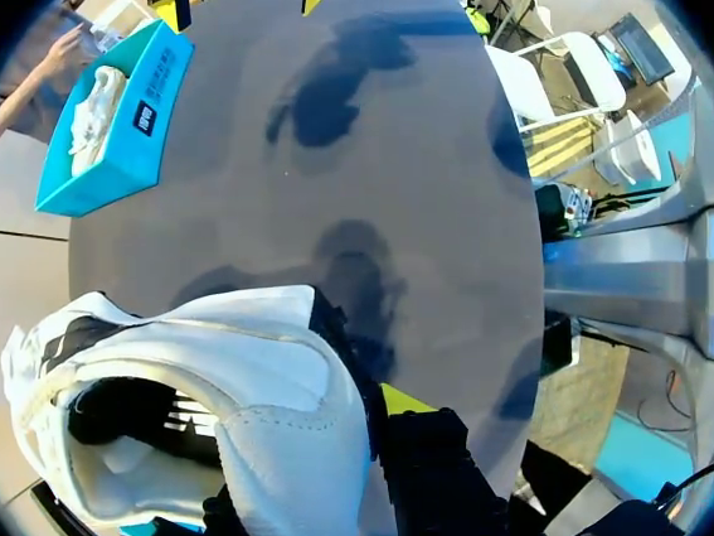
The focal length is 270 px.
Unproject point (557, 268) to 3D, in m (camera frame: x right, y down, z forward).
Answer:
(0.573, -0.009, 0.607)

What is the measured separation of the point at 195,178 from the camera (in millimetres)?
355

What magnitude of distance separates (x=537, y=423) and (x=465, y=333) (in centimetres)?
144.5

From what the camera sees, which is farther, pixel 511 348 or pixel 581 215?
pixel 581 215

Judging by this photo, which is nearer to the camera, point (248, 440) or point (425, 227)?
point (248, 440)

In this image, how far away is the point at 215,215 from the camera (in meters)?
0.35

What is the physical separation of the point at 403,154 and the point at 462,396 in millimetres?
378

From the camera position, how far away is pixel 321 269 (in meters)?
0.36

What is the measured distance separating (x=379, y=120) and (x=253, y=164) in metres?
0.20

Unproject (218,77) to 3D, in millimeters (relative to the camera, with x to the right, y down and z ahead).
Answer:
(-264, -371, 363)

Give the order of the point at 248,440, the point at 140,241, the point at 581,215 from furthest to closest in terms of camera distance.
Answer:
1. the point at 581,215
2. the point at 140,241
3. the point at 248,440

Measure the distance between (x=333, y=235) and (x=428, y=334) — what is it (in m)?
0.19

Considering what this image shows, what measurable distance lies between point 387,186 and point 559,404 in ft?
5.66

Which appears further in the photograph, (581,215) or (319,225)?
(581,215)

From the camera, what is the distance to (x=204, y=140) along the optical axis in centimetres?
35.8

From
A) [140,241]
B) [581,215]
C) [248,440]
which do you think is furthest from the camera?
[581,215]

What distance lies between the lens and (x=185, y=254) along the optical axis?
350mm

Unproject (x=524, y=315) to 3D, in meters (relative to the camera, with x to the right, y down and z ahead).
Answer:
(0.270, 0.073, 0.364)

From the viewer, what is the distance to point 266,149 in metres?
0.36

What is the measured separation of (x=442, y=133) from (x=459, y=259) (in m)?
0.20

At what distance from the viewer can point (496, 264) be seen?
1.198ft

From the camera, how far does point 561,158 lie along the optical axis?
1.20 metres

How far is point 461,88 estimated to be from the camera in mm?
375
